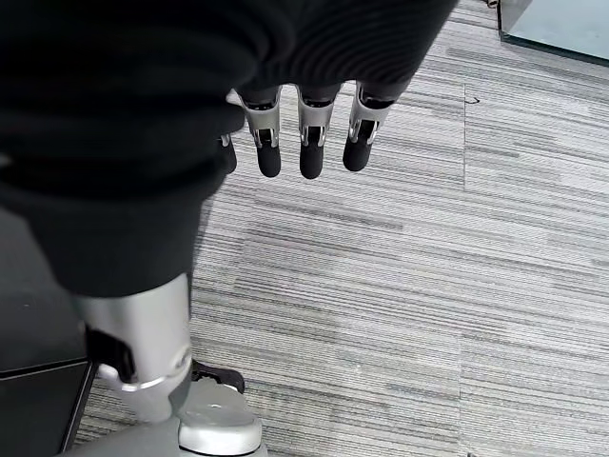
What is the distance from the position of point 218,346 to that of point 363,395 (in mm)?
281

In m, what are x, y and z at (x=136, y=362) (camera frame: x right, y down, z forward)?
(-0.043, 0.033, 0.084)

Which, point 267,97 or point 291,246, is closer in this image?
point 267,97

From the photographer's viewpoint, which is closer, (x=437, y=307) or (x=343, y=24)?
(x=343, y=24)

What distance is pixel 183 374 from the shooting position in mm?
114

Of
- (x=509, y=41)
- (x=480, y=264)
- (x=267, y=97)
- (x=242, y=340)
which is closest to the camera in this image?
(x=267, y=97)

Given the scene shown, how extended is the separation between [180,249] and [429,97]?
0.85 metres

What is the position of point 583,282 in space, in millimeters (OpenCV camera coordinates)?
(602, 80, 612)

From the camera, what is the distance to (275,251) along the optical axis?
619mm

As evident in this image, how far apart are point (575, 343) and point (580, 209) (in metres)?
0.29

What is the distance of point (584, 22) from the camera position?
697 mm

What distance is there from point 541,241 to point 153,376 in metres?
0.79

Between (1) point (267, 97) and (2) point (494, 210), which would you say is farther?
(2) point (494, 210)

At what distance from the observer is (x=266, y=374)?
551 millimetres

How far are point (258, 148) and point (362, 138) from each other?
0.192ft

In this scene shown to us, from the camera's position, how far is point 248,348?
0.56 meters

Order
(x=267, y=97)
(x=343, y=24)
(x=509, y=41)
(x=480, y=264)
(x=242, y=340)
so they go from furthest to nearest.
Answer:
(x=509, y=41), (x=480, y=264), (x=242, y=340), (x=267, y=97), (x=343, y=24)

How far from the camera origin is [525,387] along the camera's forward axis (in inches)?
21.74

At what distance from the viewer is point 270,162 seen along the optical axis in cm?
18.6

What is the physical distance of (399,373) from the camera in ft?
1.83

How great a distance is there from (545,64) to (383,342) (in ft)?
2.79

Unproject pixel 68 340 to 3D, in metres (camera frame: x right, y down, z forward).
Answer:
(-0.219, 0.096, 0.297)

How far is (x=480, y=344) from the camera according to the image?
57.4 centimetres
